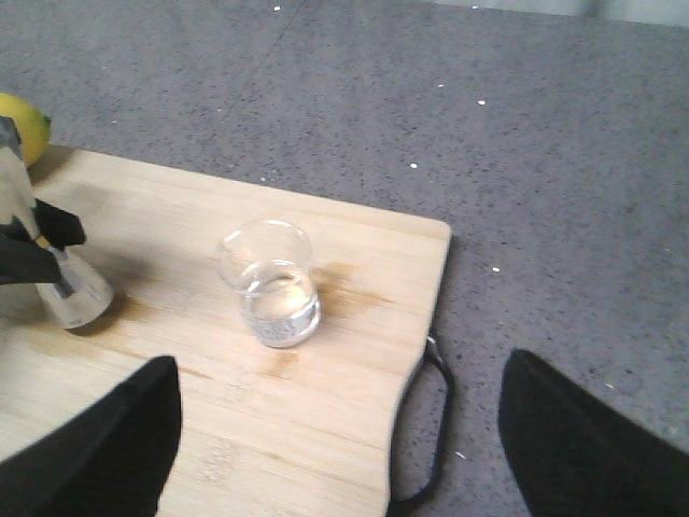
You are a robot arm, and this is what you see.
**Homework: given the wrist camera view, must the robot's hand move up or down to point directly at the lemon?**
up

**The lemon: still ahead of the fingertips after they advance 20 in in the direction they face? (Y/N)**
N

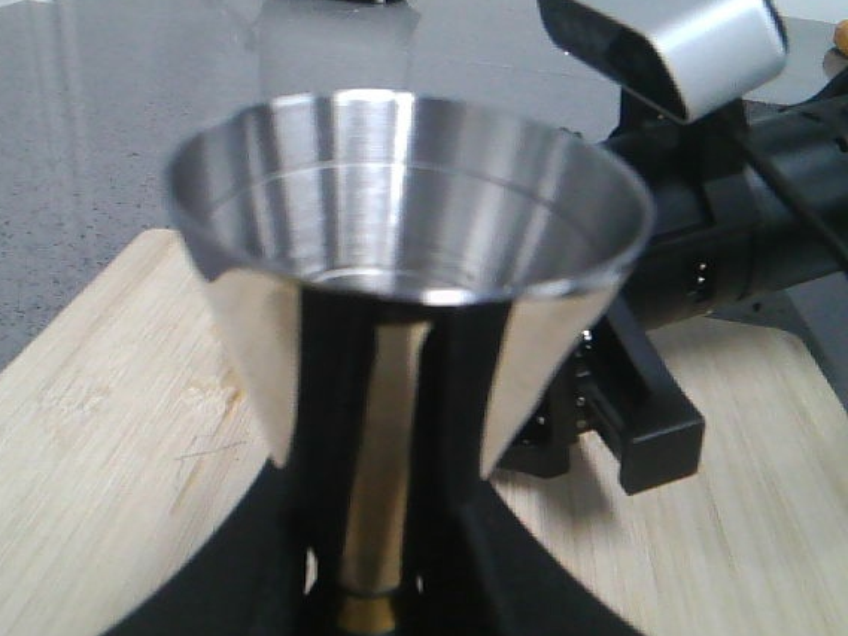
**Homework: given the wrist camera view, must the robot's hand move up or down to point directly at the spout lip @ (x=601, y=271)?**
up

